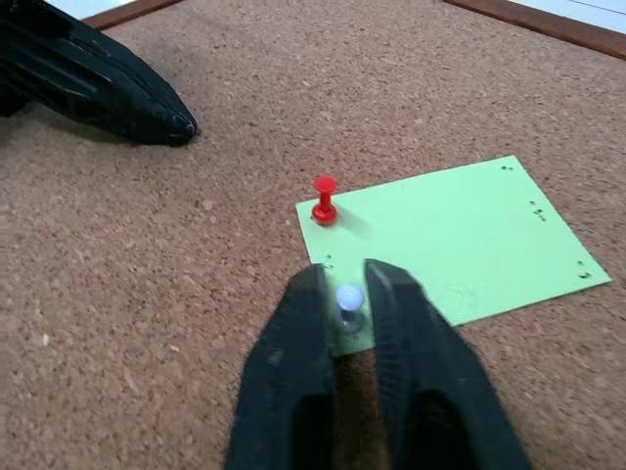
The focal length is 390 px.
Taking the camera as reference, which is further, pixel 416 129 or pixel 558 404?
pixel 416 129

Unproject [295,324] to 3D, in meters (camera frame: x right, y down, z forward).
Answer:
(-0.002, 0.017, 0.074)

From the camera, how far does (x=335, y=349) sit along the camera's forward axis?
9.3cm

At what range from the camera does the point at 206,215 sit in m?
0.124

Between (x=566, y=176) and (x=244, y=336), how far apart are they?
0.115 meters

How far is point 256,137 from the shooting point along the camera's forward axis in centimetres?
14.7

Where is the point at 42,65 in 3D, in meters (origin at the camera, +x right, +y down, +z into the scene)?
(-0.097, -0.062, 0.138)

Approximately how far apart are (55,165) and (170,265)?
0.072 metres

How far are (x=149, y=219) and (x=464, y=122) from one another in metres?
0.119

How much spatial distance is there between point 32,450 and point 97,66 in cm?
12.4

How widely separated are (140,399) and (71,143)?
0.112 meters

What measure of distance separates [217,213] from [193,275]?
23 millimetres

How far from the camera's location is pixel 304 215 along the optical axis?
12.1 cm

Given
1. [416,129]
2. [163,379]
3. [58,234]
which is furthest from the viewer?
[416,129]

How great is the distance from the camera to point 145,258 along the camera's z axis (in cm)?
11.5

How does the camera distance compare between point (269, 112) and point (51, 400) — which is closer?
point (51, 400)

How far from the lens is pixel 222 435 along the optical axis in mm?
84

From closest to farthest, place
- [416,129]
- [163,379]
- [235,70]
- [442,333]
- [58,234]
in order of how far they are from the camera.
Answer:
[442,333] → [163,379] → [58,234] → [416,129] → [235,70]

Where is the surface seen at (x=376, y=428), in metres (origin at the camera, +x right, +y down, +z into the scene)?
(0.015, 0.042, 0.083)

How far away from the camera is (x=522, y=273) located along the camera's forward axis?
0.105 metres

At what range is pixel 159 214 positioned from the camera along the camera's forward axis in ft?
0.412

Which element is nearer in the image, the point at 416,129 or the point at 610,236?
the point at 610,236

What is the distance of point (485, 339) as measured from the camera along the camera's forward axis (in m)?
0.094
